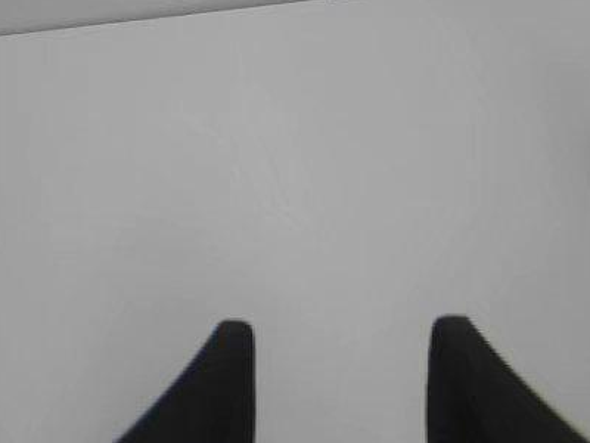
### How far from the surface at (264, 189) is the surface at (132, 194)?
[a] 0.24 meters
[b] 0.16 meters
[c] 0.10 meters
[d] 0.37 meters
[c] 0.10 meters

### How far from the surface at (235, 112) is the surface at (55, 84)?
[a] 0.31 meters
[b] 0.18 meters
[b] 0.18 meters

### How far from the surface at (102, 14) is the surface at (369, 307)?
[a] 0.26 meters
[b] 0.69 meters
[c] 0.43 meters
[c] 0.43 meters

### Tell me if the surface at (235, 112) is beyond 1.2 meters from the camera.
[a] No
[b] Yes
[a] No

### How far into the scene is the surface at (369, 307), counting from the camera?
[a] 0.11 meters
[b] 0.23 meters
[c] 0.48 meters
[c] 0.48 meters

